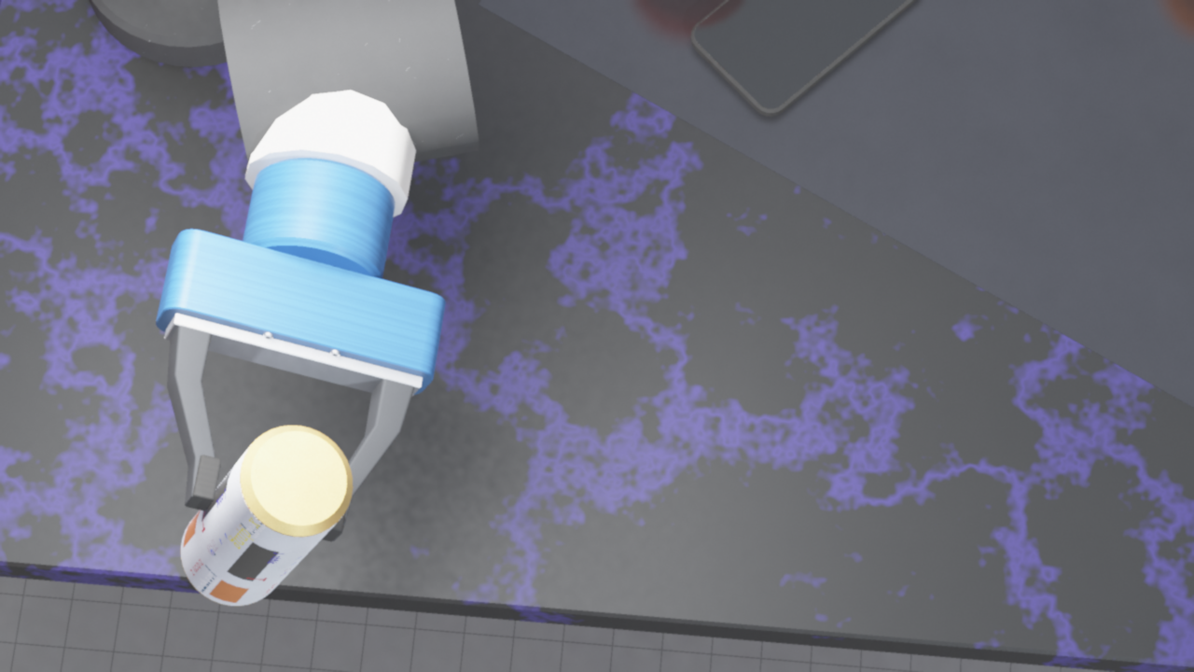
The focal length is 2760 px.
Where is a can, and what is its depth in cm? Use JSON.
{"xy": [267, 515], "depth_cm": 124.9}
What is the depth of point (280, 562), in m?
1.294
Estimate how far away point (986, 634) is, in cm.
153.8
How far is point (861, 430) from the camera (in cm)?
158.0
